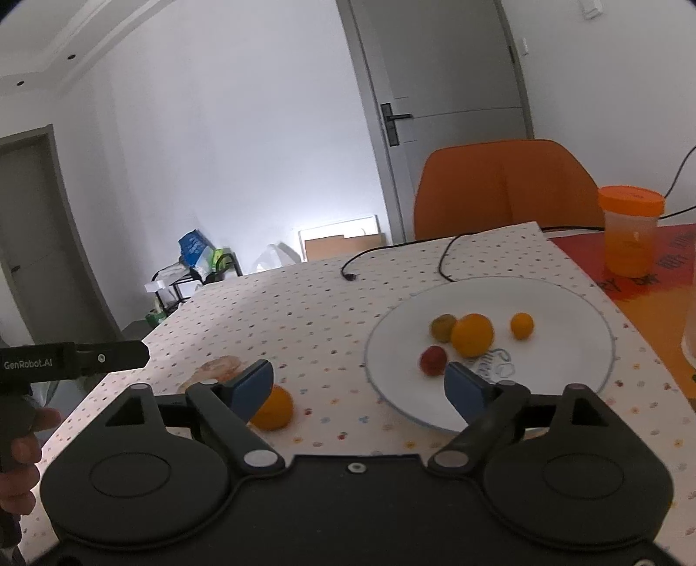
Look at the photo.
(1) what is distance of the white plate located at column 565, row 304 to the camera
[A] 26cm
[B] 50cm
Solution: [A] 26cm
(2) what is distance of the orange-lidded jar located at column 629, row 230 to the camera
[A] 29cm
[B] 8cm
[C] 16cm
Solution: [A] 29cm
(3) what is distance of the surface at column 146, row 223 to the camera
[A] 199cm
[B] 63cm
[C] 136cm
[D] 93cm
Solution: [A] 199cm
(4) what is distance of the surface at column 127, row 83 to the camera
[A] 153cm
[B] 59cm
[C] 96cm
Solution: [A] 153cm
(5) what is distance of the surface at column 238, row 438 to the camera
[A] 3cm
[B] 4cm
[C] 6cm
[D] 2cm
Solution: [C] 6cm
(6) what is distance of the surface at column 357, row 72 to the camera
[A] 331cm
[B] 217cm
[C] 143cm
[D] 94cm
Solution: [C] 143cm
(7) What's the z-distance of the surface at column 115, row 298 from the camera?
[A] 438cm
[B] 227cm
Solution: [B] 227cm
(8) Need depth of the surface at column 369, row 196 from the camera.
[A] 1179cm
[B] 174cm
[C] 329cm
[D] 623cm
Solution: [B] 174cm
